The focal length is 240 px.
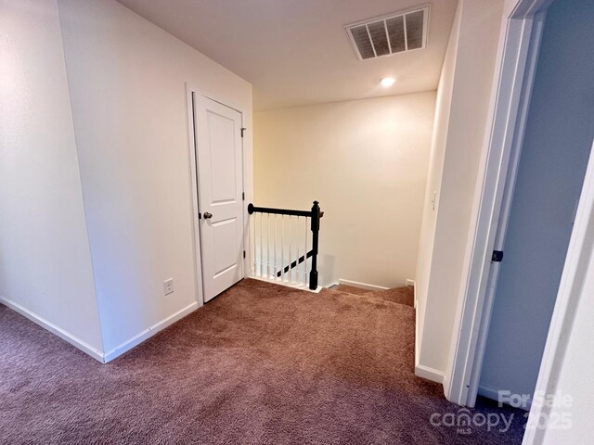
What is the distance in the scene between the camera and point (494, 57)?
3.86 ft

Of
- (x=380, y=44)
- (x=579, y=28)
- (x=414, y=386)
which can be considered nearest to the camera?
(x=579, y=28)

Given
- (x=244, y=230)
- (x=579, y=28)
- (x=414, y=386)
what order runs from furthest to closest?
(x=244, y=230) > (x=414, y=386) > (x=579, y=28)

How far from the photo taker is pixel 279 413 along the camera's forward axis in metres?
1.31

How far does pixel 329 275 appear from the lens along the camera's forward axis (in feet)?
12.9

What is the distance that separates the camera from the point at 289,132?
3.82 meters

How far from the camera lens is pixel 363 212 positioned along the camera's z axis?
11.6 feet

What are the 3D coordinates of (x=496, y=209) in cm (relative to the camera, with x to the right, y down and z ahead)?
(95, -6, 117)

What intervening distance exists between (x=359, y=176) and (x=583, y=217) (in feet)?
10.00

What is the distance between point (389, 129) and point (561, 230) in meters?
2.38

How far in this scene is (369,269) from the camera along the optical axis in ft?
11.8

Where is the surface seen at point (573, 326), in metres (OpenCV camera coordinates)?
(0.58, 0.22, 0.52)

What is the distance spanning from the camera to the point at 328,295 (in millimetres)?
2672

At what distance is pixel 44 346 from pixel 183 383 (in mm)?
1178

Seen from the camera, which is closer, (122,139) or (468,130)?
(468,130)

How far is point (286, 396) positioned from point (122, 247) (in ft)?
4.70

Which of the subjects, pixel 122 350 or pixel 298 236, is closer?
pixel 122 350

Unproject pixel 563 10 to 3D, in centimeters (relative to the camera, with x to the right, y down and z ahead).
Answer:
(118, -94, 108)

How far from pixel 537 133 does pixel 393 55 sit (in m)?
1.44

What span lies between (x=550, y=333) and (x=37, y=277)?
2941 millimetres

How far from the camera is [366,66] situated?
2.32m

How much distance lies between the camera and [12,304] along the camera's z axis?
7.27 ft

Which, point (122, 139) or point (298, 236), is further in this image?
point (298, 236)
